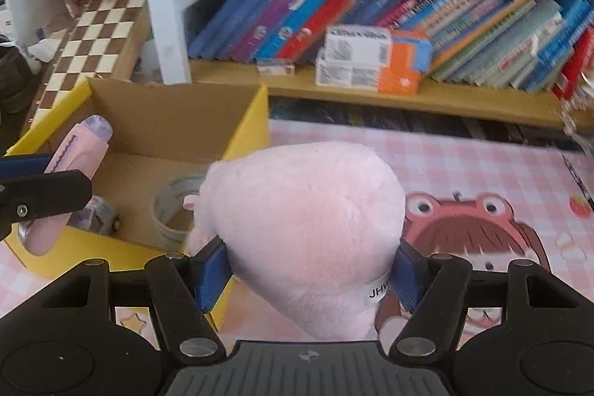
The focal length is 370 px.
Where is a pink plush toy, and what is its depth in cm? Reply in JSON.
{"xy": [309, 213], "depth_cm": 11.4}
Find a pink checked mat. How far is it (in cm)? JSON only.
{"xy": [493, 159], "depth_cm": 46.6}
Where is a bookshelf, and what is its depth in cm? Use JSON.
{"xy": [369, 20], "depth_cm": 51.1}
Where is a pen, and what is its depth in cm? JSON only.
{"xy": [580, 185], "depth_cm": 42.0}
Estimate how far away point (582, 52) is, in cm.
46.2
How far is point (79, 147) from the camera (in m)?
0.150
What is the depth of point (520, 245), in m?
0.351
